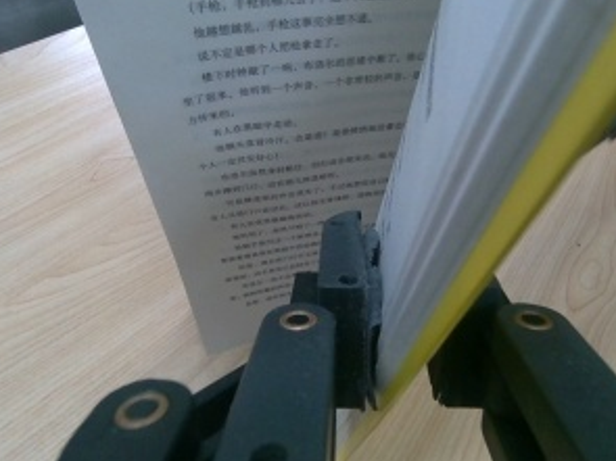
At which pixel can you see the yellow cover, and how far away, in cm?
(546, 151), 4.4 cm

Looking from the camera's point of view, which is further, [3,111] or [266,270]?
[3,111]

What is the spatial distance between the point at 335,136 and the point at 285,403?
0.109 meters

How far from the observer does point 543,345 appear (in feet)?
0.211

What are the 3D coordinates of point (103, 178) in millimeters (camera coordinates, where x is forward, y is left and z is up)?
(305, 133, 34)

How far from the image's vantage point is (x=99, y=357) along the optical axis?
0.749 ft

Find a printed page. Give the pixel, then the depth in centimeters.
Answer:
(287,107), 14.1 centimeters

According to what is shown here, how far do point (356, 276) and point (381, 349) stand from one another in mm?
14

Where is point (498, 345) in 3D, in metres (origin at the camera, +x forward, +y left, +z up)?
(0.070, -0.030, -0.018)

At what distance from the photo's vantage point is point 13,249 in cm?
26.8

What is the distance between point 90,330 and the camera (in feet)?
0.778

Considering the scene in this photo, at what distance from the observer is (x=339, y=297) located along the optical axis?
0.082 metres

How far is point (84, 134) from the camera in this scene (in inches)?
13.07

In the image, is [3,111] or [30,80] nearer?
[3,111]

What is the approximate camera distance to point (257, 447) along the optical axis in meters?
0.051

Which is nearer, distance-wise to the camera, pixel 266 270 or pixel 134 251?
pixel 266 270

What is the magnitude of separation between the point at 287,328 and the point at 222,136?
8.7 centimetres

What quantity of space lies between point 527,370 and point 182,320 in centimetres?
20.6

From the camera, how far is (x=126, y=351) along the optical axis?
230mm
